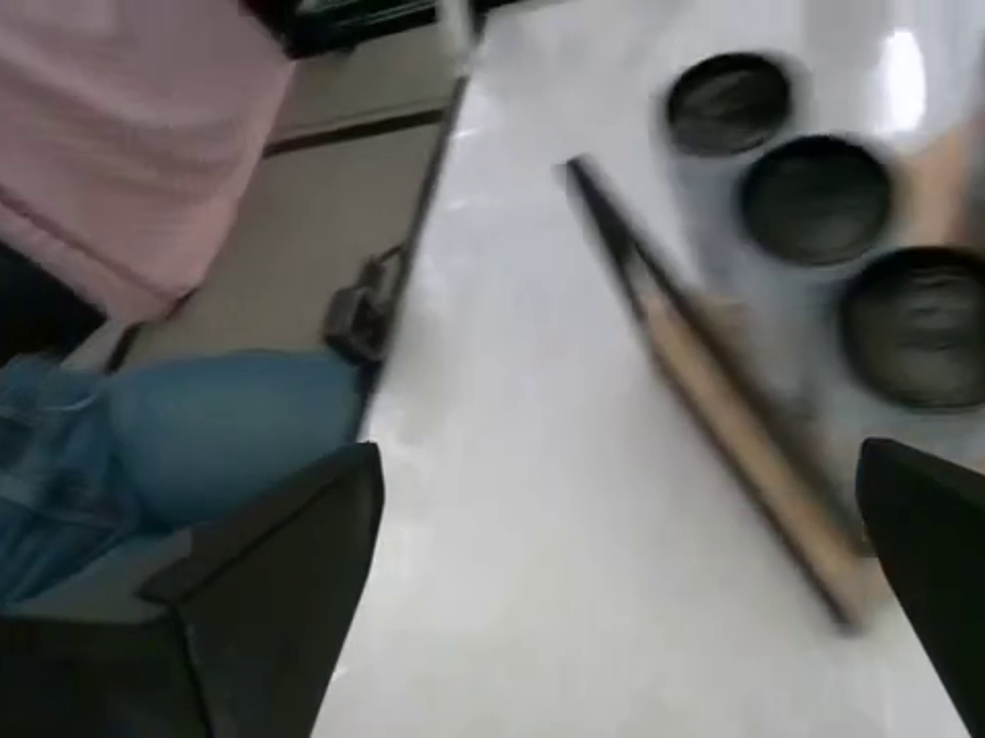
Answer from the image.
I need to point straight at the can at (727, 101). How much left/right, how much up/down? A rough figure will do. -> Right: 0.05 m, up: 0.06 m.
How much should the claw move across and up or down to aim at the white canned beverage at (815, 226)? A rough figure will do. -> Right: 0.07 m, up: 0.02 m.
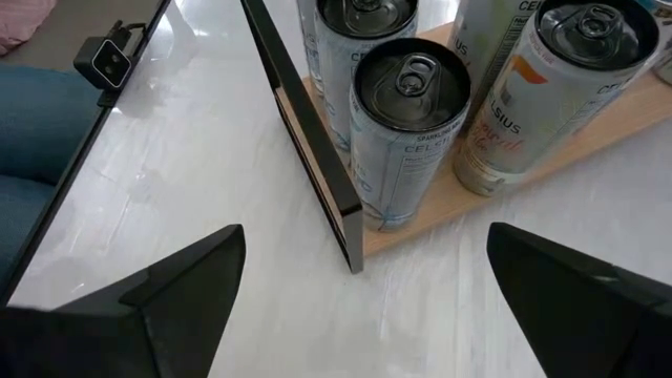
I need to point straight at the light wooden board at (643, 106). How much left/right, how much up/down? A rough figure will do. -> Right: 0.28 m, up: 0.02 m.
How much should the claw move across and up or down to aim at the can at (584, 48)? A rough figure will do. -> Right: 0.11 m, up: 0.06 m.
